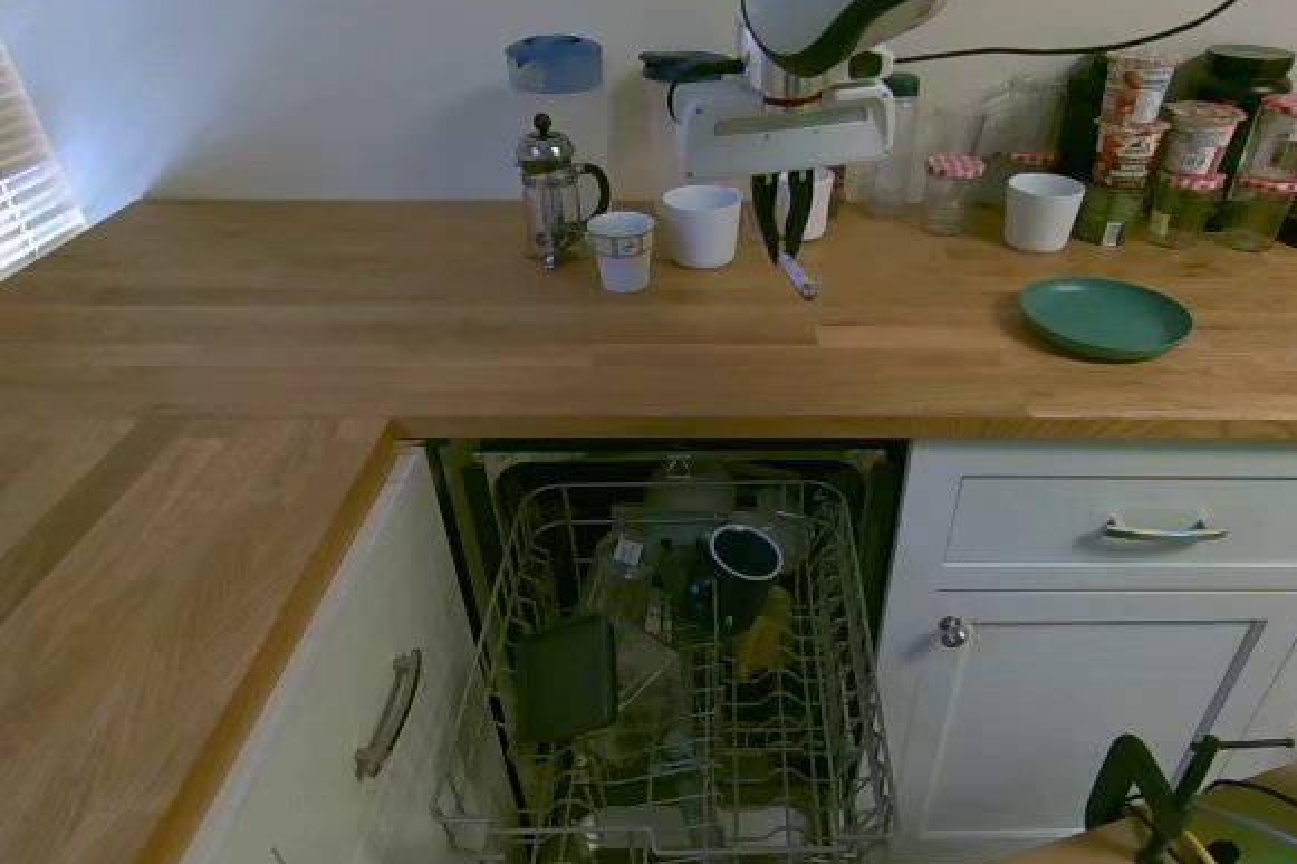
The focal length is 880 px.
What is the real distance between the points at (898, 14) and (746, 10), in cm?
11.0
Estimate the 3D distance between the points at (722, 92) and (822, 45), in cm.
17.7
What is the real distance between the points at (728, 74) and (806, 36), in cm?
17.6
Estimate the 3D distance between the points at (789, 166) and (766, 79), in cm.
9.0
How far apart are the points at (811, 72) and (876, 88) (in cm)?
17.3
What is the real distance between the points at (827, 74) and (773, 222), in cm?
14.8
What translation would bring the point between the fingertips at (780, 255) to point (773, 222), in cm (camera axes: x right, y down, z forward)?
-0.9, -2.1, -3.9
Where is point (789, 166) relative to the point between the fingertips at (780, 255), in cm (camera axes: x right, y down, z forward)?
0.2, -5.9, -8.2
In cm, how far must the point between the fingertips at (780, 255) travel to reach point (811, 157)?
10.9
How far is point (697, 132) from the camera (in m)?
0.771
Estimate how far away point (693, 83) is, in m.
0.756
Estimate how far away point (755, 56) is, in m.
0.729
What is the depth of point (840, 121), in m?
0.792
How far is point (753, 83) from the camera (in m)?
0.745
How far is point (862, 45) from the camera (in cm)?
62.6
